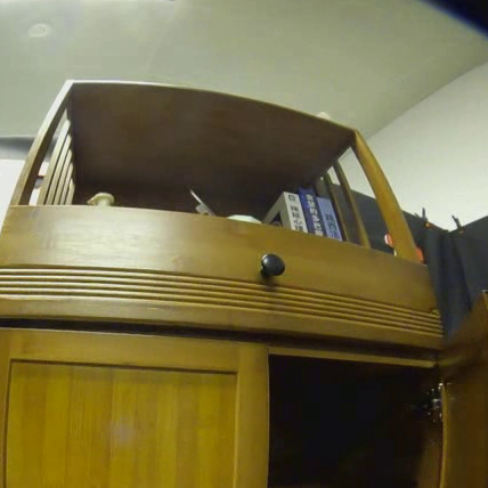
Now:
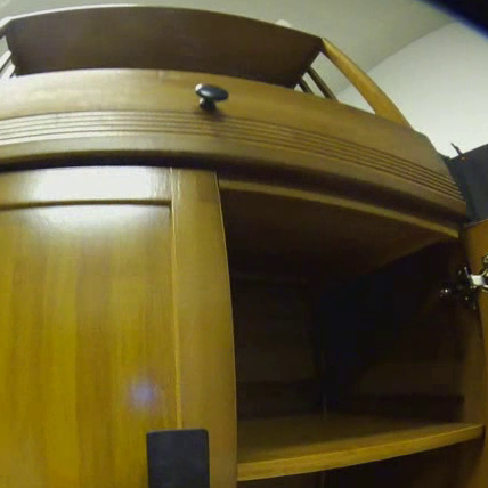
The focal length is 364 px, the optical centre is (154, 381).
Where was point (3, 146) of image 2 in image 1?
[116, 305]
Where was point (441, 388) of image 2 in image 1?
[403, 474]
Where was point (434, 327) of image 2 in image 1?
[404, 429]
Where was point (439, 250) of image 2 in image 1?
[416, 372]
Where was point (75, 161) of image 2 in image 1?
[173, 329]
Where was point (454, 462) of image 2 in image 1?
out of view
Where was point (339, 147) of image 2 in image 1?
[354, 307]
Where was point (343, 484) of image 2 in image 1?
out of view
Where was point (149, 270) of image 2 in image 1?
[222, 423]
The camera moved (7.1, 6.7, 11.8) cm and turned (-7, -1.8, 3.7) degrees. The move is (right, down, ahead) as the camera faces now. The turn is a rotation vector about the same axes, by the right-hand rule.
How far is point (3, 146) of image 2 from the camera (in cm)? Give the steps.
Same point in image 1: (116, 305)
Lens distortion: too large to triangulate
Depth ≈ 17.8 cm
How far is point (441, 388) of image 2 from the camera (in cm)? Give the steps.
Same point in image 1: (403, 474)
Lens distortion: too large to triangulate
Depth ≈ 29.7 cm
